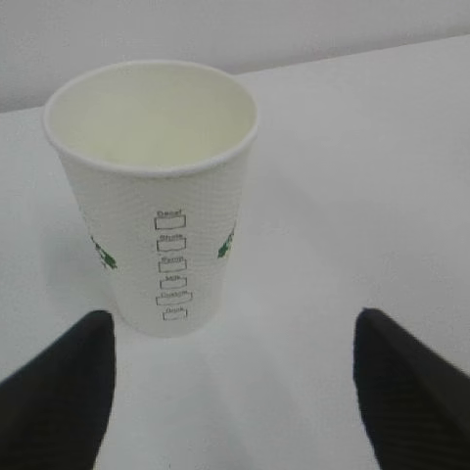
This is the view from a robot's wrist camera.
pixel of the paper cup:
column 153, row 190
